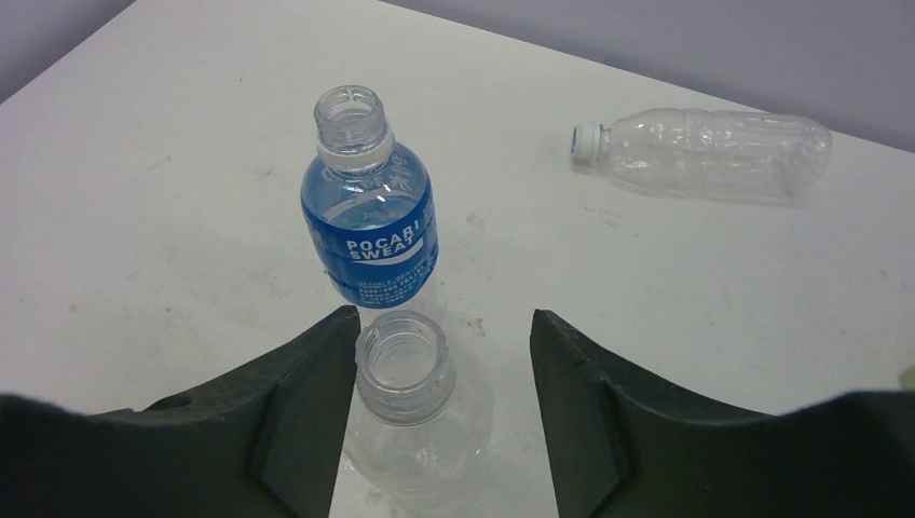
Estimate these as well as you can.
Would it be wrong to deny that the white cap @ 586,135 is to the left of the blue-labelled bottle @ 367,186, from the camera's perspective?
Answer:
No.
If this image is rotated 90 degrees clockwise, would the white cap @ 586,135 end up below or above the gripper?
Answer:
Below.
